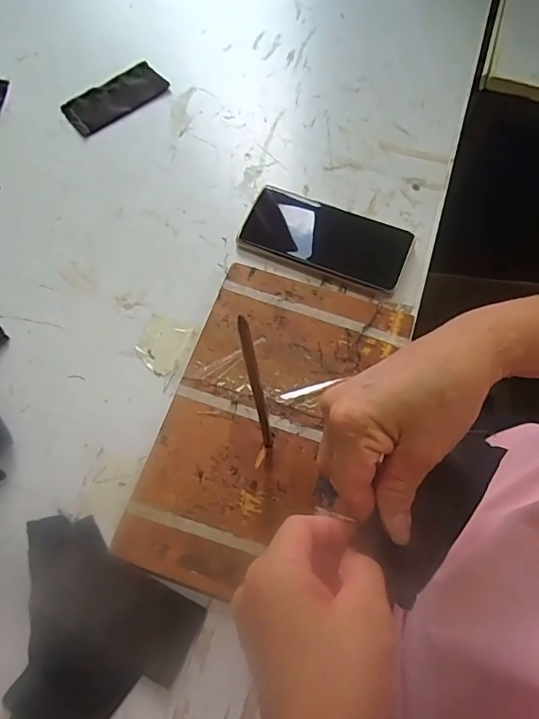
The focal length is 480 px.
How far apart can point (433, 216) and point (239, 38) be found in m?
0.335

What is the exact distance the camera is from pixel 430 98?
0.549 metres

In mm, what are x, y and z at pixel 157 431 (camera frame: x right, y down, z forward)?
(-96, 61, 413)

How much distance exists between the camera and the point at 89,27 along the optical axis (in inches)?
23.93

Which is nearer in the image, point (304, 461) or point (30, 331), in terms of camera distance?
point (304, 461)

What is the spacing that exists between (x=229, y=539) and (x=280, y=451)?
0.079 meters

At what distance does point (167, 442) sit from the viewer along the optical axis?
1.305ft

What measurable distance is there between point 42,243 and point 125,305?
0.373 ft

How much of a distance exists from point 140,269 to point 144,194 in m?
0.088

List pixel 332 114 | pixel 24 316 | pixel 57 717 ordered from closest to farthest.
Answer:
1. pixel 57 717
2. pixel 24 316
3. pixel 332 114

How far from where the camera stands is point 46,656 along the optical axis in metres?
0.349

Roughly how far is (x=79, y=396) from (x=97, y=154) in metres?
0.272

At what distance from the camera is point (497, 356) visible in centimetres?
23.8

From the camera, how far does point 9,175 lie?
51.6cm

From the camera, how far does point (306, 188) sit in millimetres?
510

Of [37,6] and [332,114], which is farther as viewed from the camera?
[37,6]

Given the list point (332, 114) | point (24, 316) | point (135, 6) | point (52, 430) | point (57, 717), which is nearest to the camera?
point (57, 717)

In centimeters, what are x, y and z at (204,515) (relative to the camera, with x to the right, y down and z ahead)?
(-5.1, 12.2, 37.6)

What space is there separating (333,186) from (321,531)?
0.382m

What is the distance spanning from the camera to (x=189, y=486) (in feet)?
1.261

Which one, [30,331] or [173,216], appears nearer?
[30,331]

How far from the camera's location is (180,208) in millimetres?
499

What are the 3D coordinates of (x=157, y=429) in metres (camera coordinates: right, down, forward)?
(-0.096, 0.060, 0.413)
